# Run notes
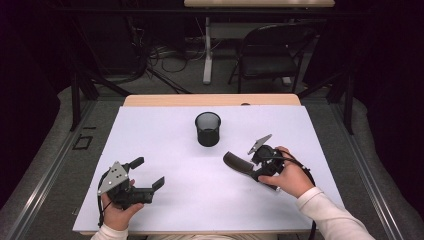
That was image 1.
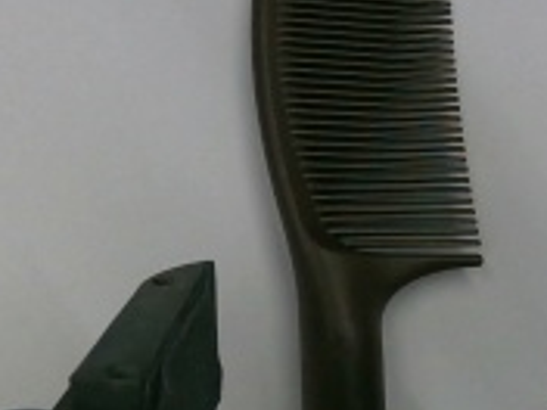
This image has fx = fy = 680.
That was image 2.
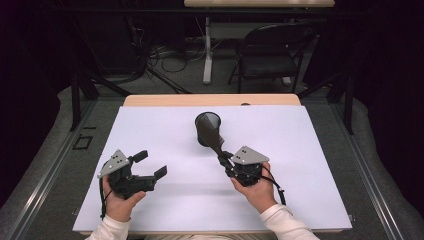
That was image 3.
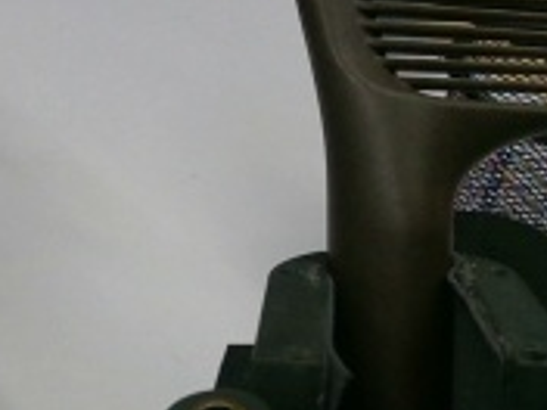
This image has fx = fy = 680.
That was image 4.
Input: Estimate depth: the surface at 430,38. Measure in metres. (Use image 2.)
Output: 0.176
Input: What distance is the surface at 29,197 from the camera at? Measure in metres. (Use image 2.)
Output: 0.165
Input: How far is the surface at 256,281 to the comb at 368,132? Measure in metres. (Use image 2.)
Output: 0.046
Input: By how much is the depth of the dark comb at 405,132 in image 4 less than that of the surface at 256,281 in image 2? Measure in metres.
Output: 0.080
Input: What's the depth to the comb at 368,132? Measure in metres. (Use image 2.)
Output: 0.167
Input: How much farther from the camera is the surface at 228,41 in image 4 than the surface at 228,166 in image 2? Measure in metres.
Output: 0.277
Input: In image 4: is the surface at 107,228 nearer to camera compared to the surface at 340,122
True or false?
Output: False.
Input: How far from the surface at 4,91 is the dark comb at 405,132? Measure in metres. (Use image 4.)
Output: 0.337
